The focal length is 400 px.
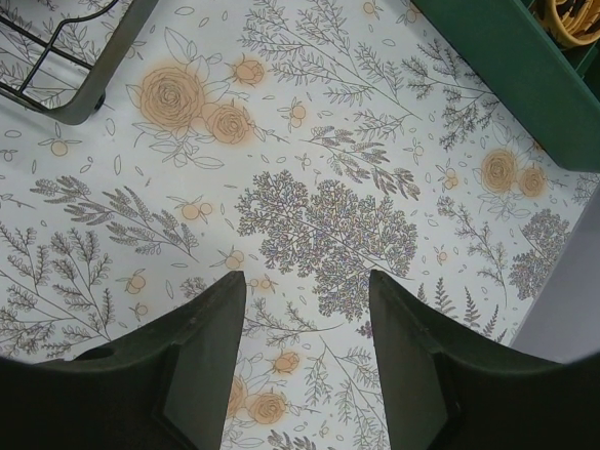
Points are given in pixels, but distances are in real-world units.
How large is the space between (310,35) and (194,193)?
0.142 metres

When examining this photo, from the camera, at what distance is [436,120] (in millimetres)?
331

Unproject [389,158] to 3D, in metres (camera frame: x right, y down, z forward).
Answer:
(0.072, -0.054, 0.322)

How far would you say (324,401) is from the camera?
1.089ft

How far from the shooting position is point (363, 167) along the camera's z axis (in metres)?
0.317

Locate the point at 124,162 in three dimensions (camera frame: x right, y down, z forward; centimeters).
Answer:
(-11.6, -4.1, 26.8)

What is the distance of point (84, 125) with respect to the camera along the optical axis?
259 mm

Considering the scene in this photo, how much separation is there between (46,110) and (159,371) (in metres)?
0.186

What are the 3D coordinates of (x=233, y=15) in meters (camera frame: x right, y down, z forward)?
(-0.046, -0.143, 0.276)

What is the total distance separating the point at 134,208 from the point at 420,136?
0.225 meters

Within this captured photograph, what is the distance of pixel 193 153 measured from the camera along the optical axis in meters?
0.280

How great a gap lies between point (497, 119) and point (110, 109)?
0.309 meters

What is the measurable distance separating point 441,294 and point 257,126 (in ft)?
0.701

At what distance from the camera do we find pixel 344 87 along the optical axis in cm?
30.5

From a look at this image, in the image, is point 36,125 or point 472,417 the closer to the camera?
point 472,417

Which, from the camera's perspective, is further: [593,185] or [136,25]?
[593,185]

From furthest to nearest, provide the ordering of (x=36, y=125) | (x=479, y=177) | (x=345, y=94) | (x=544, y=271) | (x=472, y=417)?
(x=544, y=271), (x=479, y=177), (x=345, y=94), (x=36, y=125), (x=472, y=417)

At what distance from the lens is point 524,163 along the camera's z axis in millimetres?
362

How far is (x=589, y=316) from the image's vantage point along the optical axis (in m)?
0.363

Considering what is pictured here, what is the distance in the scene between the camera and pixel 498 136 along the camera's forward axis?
0.350 meters

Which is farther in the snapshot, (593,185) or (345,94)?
(593,185)

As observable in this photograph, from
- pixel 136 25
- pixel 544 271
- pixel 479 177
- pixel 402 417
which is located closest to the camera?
pixel 402 417

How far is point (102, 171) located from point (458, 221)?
28.3 centimetres
